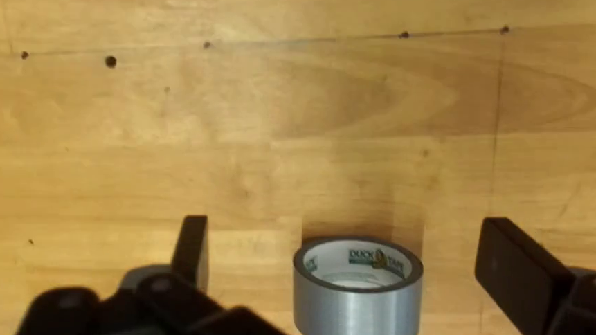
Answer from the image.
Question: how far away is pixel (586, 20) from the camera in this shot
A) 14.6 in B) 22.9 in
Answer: A

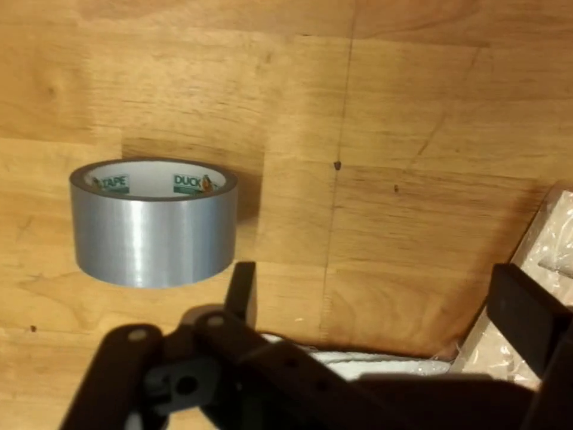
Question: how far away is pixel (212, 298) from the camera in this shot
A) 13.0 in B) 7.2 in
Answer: A

